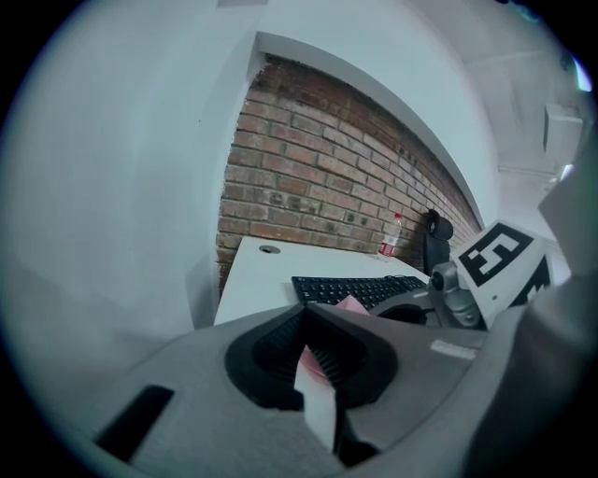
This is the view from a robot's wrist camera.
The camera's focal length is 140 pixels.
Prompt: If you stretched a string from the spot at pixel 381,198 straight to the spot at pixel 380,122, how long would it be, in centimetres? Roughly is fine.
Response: 36 cm

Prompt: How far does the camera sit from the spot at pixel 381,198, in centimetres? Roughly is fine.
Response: 61 cm

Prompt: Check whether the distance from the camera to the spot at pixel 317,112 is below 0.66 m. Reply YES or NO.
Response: YES

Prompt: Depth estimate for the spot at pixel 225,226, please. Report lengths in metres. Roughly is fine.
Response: 0.46 m

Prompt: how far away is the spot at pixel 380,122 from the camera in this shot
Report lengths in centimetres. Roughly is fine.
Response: 50 cm

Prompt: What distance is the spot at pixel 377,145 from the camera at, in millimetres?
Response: 526 mm

